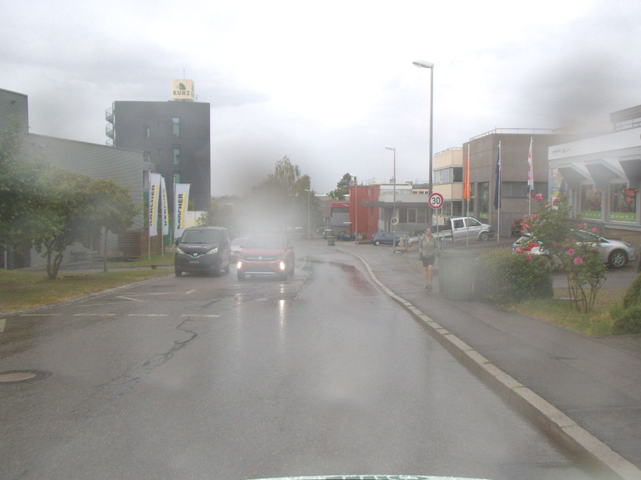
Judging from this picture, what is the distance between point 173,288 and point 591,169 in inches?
889

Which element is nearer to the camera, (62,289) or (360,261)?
(62,289)

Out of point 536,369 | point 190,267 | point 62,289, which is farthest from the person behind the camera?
point 190,267

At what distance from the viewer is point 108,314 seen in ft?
41.1

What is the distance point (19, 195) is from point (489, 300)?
10.4 metres

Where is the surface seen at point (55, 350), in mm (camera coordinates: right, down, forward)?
(-3559, 1414, 8842)

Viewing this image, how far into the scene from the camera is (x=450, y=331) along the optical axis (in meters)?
9.84

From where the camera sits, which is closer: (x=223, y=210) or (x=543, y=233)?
(x=543, y=233)

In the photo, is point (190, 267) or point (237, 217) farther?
point (237, 217)

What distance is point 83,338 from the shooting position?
9901mm

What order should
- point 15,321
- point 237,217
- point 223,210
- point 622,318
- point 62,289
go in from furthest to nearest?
point 237,217, point 223,210, point 62,289, point 15,321, point 622,318

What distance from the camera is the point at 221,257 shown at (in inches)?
950

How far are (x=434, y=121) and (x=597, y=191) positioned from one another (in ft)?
53.8

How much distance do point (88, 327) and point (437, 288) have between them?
10.0 meters

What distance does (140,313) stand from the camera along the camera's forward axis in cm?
1283

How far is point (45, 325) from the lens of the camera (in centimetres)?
1110

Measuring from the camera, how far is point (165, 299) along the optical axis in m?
15.7

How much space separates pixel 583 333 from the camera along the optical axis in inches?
354

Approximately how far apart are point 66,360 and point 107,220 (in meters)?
13.1

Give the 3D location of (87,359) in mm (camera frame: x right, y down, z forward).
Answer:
(-2872, 1410, 8116)

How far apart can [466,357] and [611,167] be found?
24.6 metres

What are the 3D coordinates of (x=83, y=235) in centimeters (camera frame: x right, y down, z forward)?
(-827, -16, 2286)

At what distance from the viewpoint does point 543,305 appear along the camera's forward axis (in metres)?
12.0
